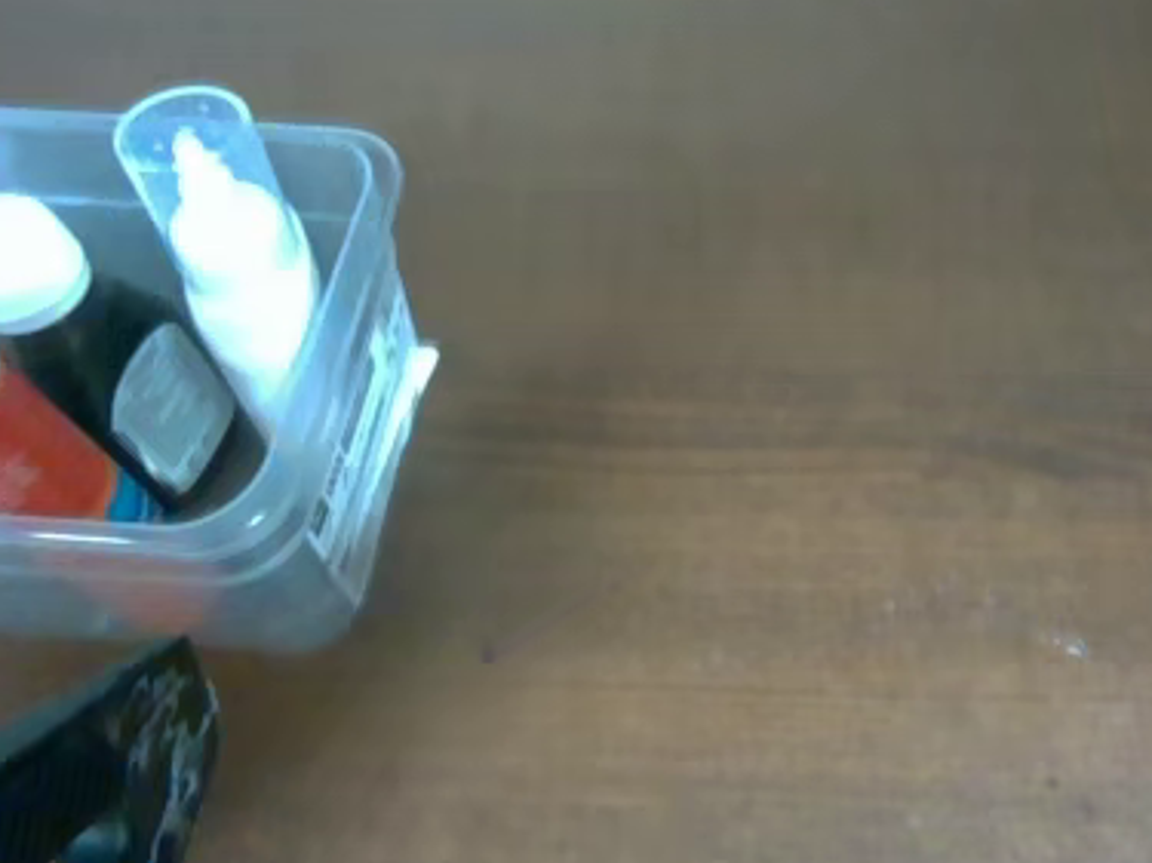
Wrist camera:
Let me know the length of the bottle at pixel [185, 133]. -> ~2.8 inches
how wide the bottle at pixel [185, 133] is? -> ~1.2 inches
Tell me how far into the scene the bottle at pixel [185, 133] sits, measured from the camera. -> ~8.9 inches
